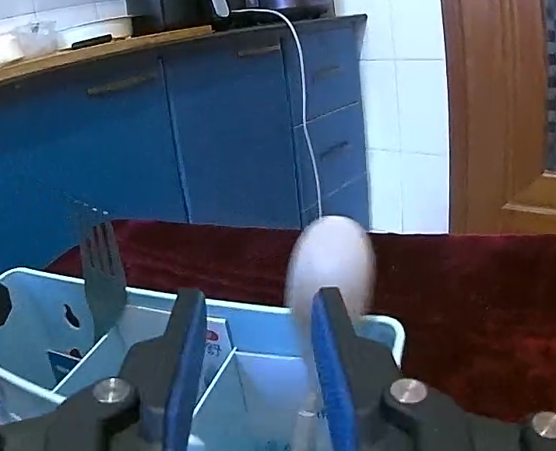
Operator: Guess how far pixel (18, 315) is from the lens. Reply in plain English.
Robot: Pixel (18, 315) sits about 8.6 inches away.
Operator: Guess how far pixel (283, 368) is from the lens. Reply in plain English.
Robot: Pixel (283, 368) sits about 7.1 inches away.
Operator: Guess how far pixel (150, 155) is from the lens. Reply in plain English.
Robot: Pixel (150, 155) sits about 34.6 inches away.
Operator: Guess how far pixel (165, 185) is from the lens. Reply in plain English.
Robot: Pixel (165, 185) sits about 36.4 inches away.
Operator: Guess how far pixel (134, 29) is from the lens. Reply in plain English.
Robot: Pixel (134, 29) sits about 43.7 inches away.
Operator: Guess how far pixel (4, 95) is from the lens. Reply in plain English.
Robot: Pixel (4, 95) sits about 24.6 inches away.
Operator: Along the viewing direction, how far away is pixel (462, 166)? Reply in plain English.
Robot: The camera is 53.6 inches from pixel (462, 166).
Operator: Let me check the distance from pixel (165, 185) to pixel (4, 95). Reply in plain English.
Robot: I get 14.8 inches.
